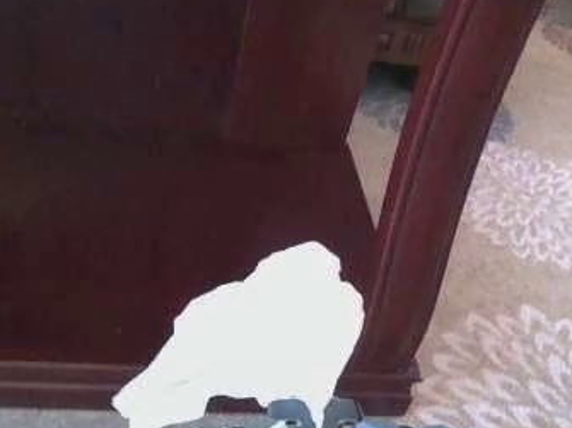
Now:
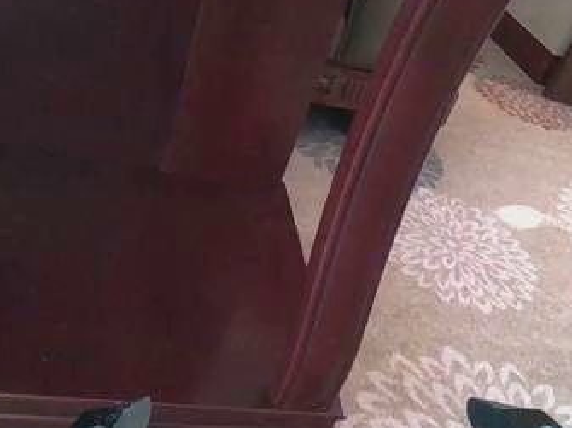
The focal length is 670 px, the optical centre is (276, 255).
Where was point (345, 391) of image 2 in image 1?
[421, 353]
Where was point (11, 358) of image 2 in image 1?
[86, 330]
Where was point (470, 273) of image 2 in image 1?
[546, 228]
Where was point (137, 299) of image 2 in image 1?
[206, 267]
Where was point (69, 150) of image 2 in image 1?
[131, 124]
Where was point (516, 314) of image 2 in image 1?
out of view
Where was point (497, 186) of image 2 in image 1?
out of view
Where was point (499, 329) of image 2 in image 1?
out of view
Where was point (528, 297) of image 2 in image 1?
out of view
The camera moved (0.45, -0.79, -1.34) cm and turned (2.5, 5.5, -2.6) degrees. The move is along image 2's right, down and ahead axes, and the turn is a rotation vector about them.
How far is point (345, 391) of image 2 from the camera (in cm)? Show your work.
In image 1: (421, 353)
Lens distortion: small
Corrected for the turn = (421, 353) rotated by (-2.5, -5.5, 2.6) degrees = (350, 386)
Disparity in x = 350 − 345 = 5 px, too small to triangulate
Depth ≈ 85.3 cm
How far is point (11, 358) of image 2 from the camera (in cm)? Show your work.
In image 1: (86, 330)
Lens distortion: small
Corrected for the turn = (86, 330) rotated by (-2.5, -5.5, 2.6) degrees = (9, 352)
Disparity in y = 352 − 358 = -6 px, too small to triangulate
Depth ≈ 66.5 cm
